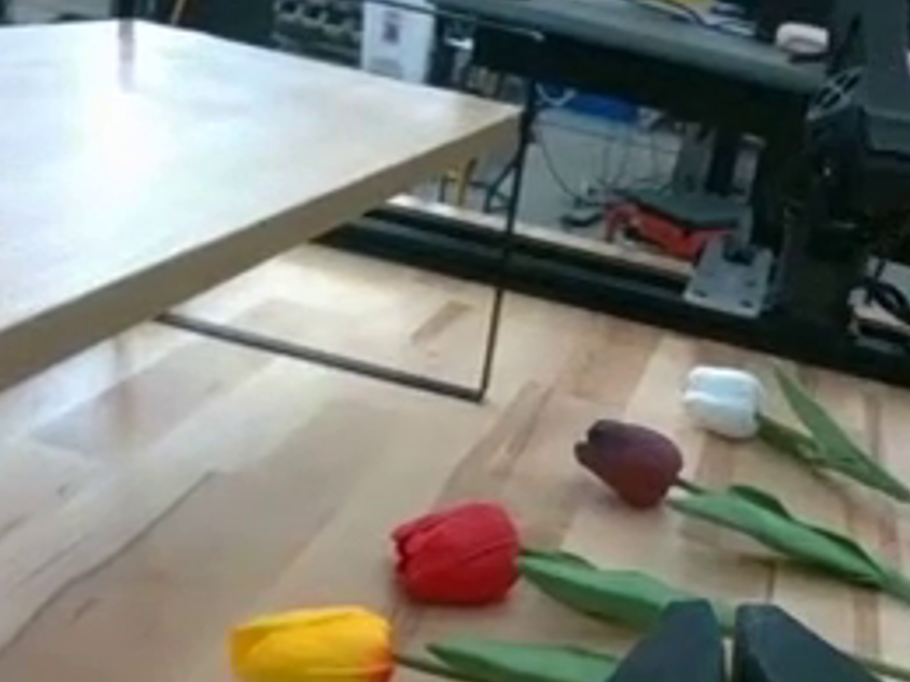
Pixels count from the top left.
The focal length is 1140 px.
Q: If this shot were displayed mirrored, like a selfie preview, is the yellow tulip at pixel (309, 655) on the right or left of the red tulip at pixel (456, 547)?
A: Right
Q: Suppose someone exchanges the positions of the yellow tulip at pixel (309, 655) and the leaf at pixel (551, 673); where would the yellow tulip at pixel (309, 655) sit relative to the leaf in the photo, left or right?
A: Right
